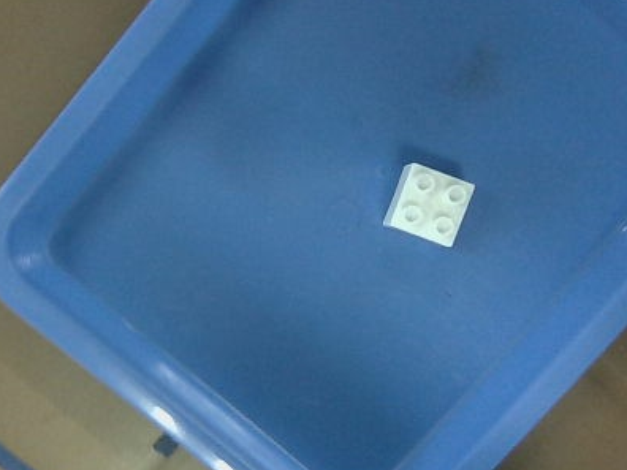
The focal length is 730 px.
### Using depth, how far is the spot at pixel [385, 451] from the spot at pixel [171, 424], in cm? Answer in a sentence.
The vector from the spot at pixel [385, 451] to the spot at pixel [171, 424] has a length of 11.6cm.

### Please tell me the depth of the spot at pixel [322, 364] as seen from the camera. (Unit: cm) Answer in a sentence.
The range from the camera to the spot at pixel [322, 364] is 37.8cm.

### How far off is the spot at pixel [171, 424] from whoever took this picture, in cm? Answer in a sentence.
The range from the camera to the spot at pixel [171, 424] is 34.1cm.

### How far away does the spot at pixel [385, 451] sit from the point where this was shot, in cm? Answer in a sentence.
The range from the camera to the spot at pixel [385, 451] is 38.4cm.

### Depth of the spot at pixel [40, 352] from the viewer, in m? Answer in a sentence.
The estimated depth of the spot at pixel [40, 352] from the camera is 0.366m.

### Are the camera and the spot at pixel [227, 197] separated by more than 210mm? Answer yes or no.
yes

